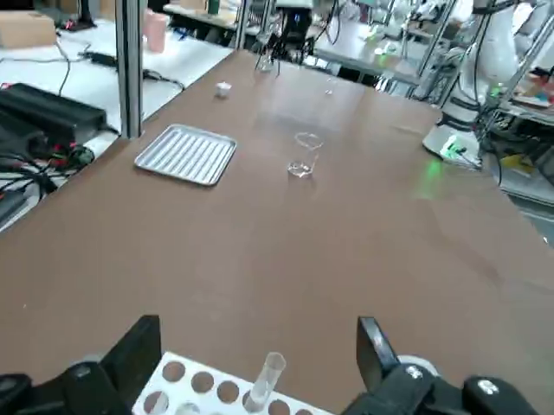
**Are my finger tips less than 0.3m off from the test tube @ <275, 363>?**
yes

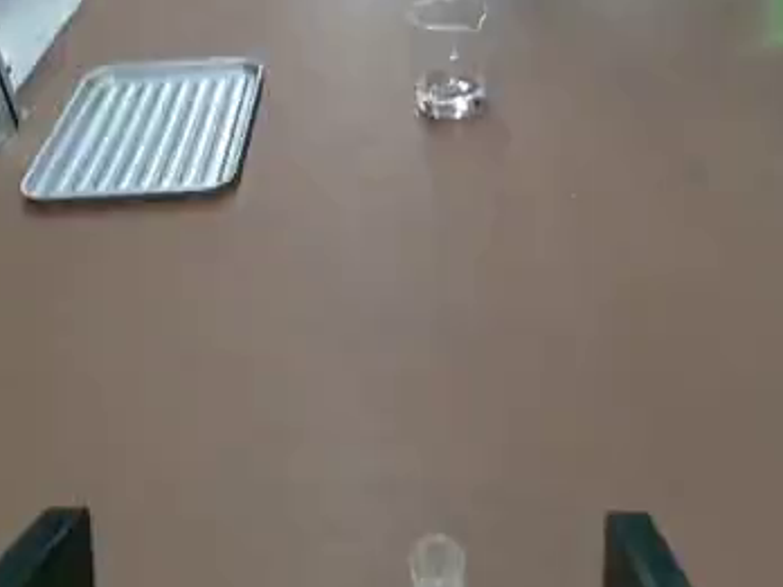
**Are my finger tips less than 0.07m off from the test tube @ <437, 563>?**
no

